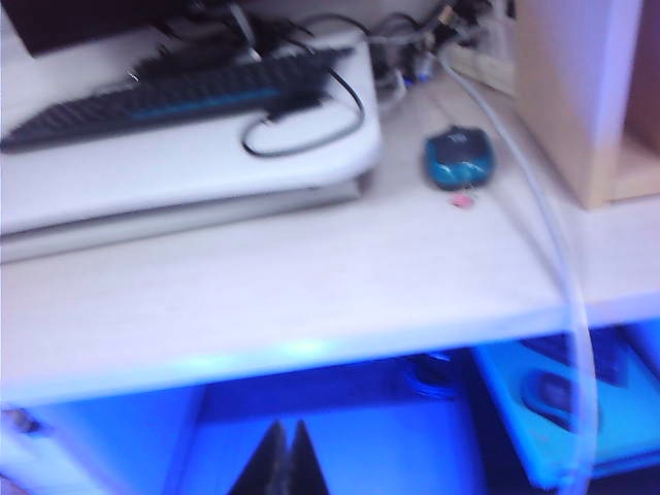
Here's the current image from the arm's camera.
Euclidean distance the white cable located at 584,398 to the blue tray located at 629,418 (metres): 0.253
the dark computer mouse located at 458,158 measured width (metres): 0.057
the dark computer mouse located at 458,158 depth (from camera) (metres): 0.396
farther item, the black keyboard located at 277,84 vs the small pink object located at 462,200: black keyboard
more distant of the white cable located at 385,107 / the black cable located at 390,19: black cable
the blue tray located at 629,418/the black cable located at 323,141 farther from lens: blue tray
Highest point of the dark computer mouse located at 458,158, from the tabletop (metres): 0.033
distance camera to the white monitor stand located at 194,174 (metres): 0.414
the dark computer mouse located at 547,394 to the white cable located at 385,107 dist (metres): 0.382
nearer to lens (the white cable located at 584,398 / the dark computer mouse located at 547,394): white cable
